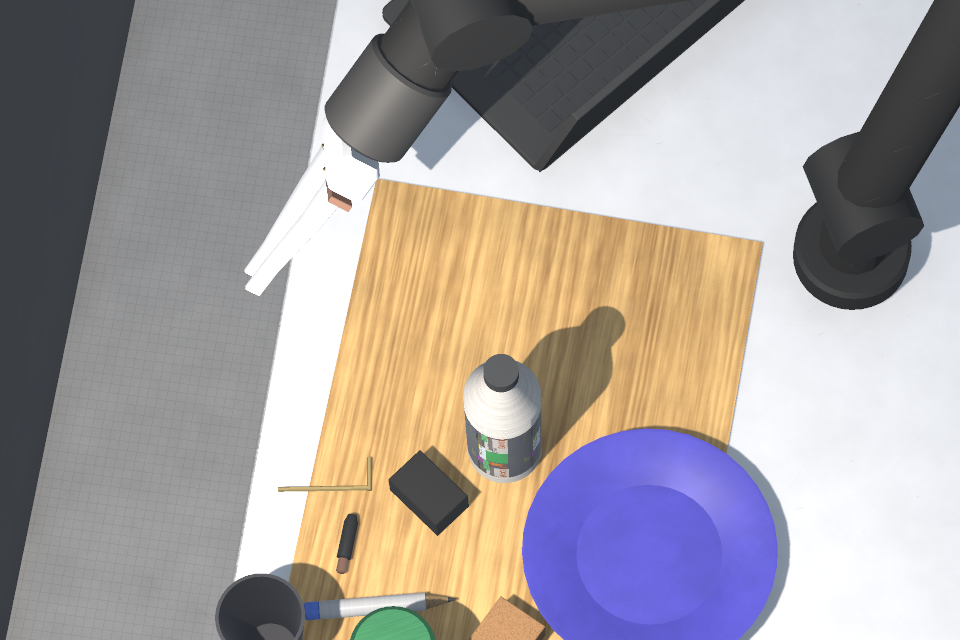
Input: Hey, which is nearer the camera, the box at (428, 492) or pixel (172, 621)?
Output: The box at (428, 492) is in front.
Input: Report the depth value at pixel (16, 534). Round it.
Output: About 12 ft from the camera.
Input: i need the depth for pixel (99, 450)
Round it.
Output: Depth: 13 ft.
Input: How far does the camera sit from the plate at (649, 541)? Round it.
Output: Its depth is about 10 ft.
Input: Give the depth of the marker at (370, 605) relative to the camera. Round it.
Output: It's roughly 10 ft from the lens.
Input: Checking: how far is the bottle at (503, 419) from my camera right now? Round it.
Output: Roughly 9 ft from the viewpoint.
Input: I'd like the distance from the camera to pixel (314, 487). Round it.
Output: I'd estimate 10 ft.
